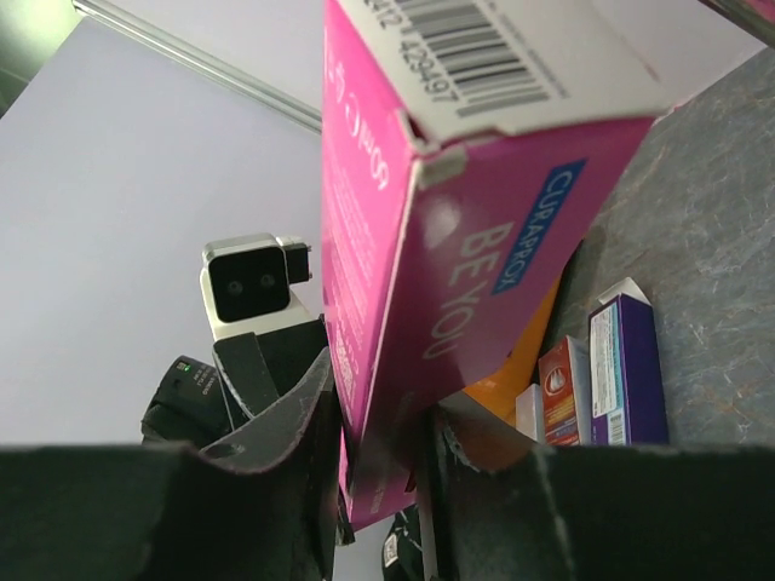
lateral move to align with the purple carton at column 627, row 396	right by 0.22 m
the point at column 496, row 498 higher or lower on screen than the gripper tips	lower
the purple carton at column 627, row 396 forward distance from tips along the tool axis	0.12 m
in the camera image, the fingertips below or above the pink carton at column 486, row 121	below
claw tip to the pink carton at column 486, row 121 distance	0.11 m
